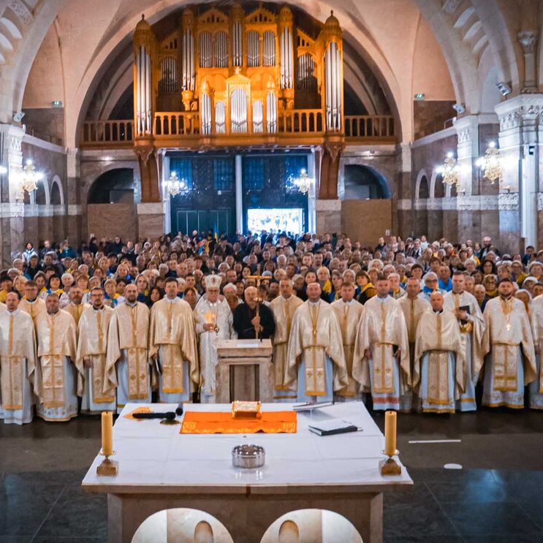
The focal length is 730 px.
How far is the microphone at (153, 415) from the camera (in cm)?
506.2
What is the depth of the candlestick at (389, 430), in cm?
397.7
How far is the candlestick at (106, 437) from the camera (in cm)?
403.1
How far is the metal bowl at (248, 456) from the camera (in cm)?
407.0
